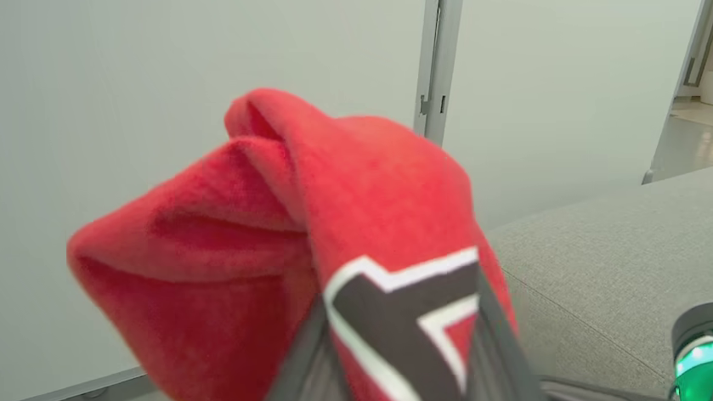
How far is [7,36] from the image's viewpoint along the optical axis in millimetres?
452

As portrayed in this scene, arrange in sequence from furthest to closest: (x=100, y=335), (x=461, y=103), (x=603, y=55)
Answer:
(x=603, y=55)
(x=461, y=103)
(x=100, y=335)

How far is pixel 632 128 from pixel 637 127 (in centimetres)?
3.1

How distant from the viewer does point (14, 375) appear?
59.7 cm

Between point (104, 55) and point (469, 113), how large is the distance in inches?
24.28

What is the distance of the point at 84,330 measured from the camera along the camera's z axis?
24.43 inches

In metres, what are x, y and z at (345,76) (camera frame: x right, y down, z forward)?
(-0.016, -0.200, 0.663)

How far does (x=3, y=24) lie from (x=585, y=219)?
783mm

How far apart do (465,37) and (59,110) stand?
0.631m

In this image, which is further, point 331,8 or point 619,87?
point 619,87

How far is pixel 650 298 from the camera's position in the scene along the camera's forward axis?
44.6 centimetres

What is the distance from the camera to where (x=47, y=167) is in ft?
1.711

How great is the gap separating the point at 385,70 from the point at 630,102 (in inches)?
32.09

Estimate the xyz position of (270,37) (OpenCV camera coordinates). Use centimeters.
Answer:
(-11.9, -23.0, 58.4)

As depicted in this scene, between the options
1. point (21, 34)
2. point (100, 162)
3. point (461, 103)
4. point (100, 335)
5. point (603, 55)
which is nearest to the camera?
point (21, 34)

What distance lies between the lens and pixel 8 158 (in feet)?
1.635

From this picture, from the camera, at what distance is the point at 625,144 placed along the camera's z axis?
1157 mm

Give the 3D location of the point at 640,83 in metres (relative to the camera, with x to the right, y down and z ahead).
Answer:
(0.795, -0.327, 1.071)

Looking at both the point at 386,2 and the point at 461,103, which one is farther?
the point at 461,103

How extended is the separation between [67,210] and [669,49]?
144.1cm

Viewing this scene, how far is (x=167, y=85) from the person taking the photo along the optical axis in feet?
1.796

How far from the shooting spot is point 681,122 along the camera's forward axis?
3.386 meters
